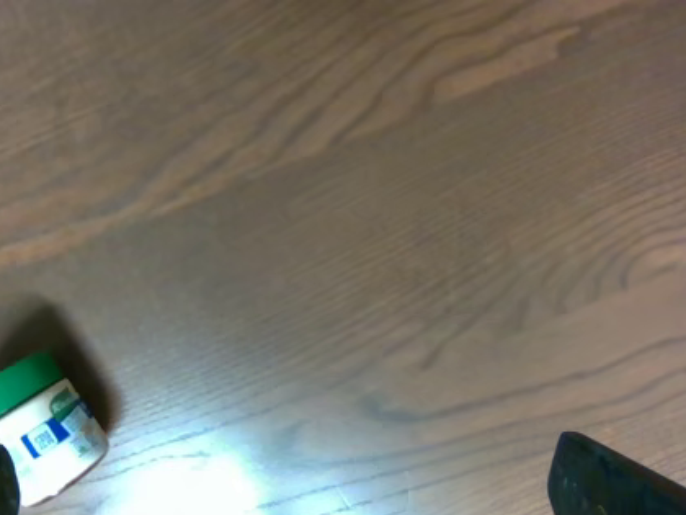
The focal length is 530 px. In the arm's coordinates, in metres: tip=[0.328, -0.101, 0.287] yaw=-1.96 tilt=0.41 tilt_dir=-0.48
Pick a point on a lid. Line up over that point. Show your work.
Lid: at (33, 375)
Where the gripper would land: (259, 330)
Gap right in the image ≈ -0.147 m
Gap up in the image ≈ -0.024 m
Image right, in the arm's axes = (cos(yaw), sin(yaw)) = (cos(-1.96), sin(-1.96)) = (-0.379, -0.925)
Image up, in the arm's axes = (-sin(yaw), cos(yaw)) = (0.925, -0.379)
Move = gap right × image right + gap up × image up = -0.147 × (-0.379, -0.925) + (-0.024) × (0.925, -0.379) = (0.034, 0.145) m
New position = tip + move = (0.328, -0.101) + (0.034, 0.145) = (0.362, 0.044) m
Length of the move = √(0.034² + 0.145²) = 0.149 m
Lined up already (within 0.02 m)? 0.149 ≥ 0.02, so no
